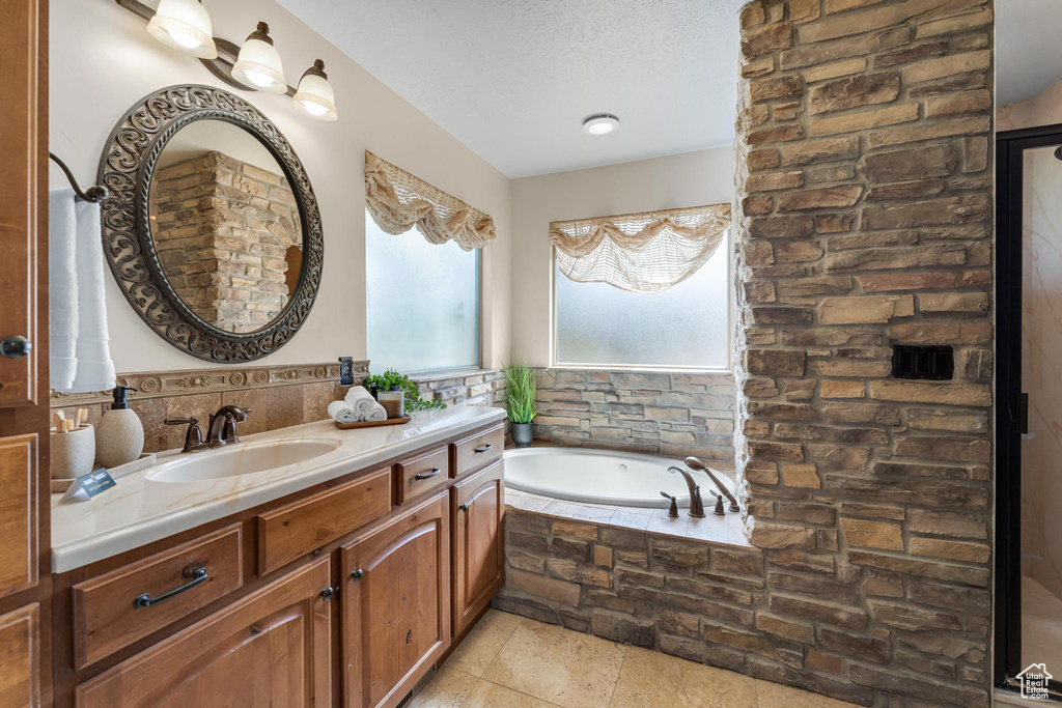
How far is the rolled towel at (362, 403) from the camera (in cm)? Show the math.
Opposite edges: (350, 387), (381, 420)
Real span ≈ 18.0 cm
Span in pixels = √((381 − 350)² + (420 − 387)²) = 45 px
Focal length ≈ 440 px
Distance = focal length × real span ÷ span in pixels = 440 × 18.0 ÷ 45 = 176.0 cm
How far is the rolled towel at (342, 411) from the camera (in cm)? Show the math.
Opposite edges: (327, 413), (356, 413)
Real span ≈ 11.2 cm
Span in pixels = 356 − 327 = 29 px
Distance = focal length × real span ÷ span in pixels = 440 × 11.2 ÷ 29 = 169.9 cm
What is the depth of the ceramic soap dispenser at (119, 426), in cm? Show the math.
Opposite edges: (118, 384), (118, 465)
Real span ≈ 20.9 cm
Span in pixels = 465 − 384 = 81 px
Distance = focal length × real span ÷ span in pixels = 440 × 20.9 ÷ 81 = 113.5 cm
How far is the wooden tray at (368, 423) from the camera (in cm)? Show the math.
Opposite edges: (336, 426), (411, 418)
Real span ≈ 30.1 cm
Span in pixels = √((411 − 336)² + (426 − 418)²) = 75 px
Distance = focal length × real span ÷ span in pixels = 440 × 30.1 ÷ 75 = 176.6 cm
